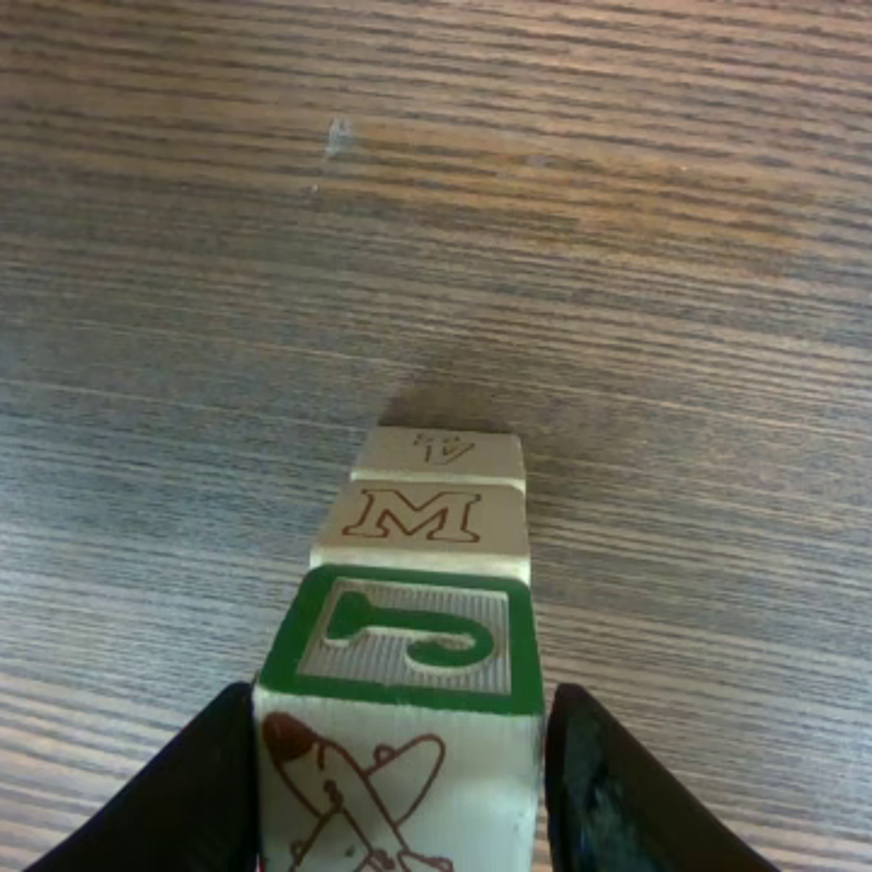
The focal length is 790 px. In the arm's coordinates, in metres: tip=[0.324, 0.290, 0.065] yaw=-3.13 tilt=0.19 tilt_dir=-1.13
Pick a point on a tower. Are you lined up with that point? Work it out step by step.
Tower: pixel (427, 514)
Spot straight below the gripper: (405, 722)
Error right in the picture ≈ 0.001 m
Error up in the picture ≈ 0.017 m
Picture right, in the arm's axes = (cos(yaw), sin(yaw)) = (cos(-3.13), sin(-3.13)) = (-1.000, -0.012)
Picture up, in the arm's axes = (-sin(yaw), cos(yaw)) = (0.012, -1.000)
Move = error right · picture right + error up · picture up = 0.001 · (-1.000, -0.012) + 0.017 · (0.012, -1.000) = (-0.001, -0.017) m
Target = tip + move = (0.324, 0.290) + (-0.001, -0.017) = (0.323, 0.273) m
Length of the move = √((-0.001)² + (-0.017)²) = 0.017 m
Lined up (within 0.02 m)? 0.017 < 0.02, so yes
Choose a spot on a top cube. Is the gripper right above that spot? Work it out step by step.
Top cube: pixel (403, 635)
Spot straight below the gripper: (405, 722)
Error right in the picture ≈ 0.000 m
Error up in the picture ≈ 0.014 m
Picture right, in the arm's axes = (cos(yaw), sin(yaw)) = (cos(-3.13), sin(-3.13)) = (-1.000, -0.012)
Picture up, in the arm's axes = (-sin(yaw), cos(yaw)) = (0.012, -1.000)
Move = error right · picture right + error up · picture up = 0.000 · (-1.000, -0.012) + 0.014 · (0.012, -1.000) = (0.000, -0.014) m
Target = tip + move = (0.324, 0.290) + (0.000, -0.014) = (0.324, 0.276) m
Length of the move = √(0.000² + (-0.014)²) = 0.014 m
Lined up (within 0.02 m)? 0.014 < 0.02, so yes
